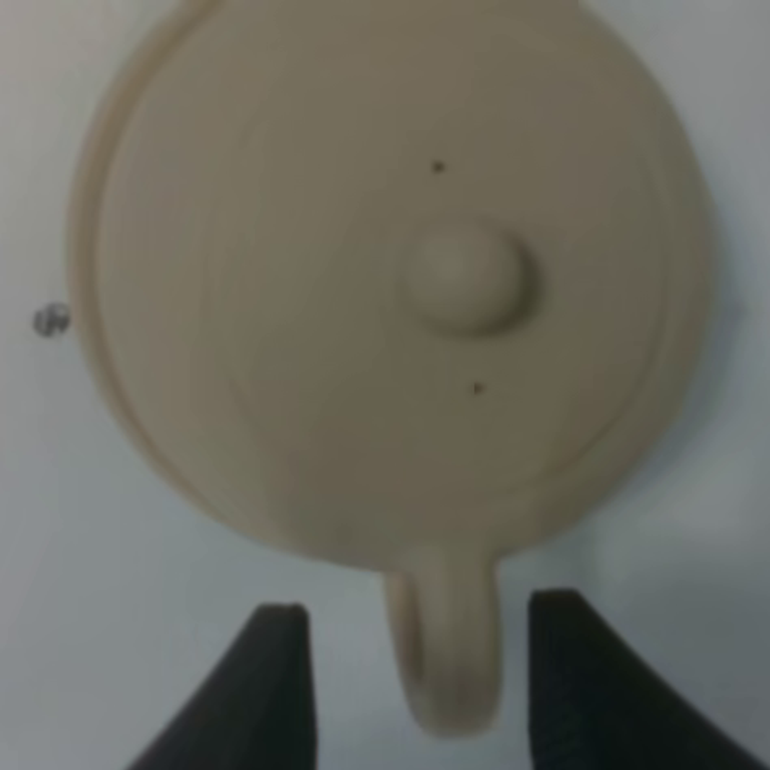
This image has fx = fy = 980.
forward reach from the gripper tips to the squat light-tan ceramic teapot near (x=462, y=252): 2.1 in.
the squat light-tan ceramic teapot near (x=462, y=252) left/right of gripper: Right.
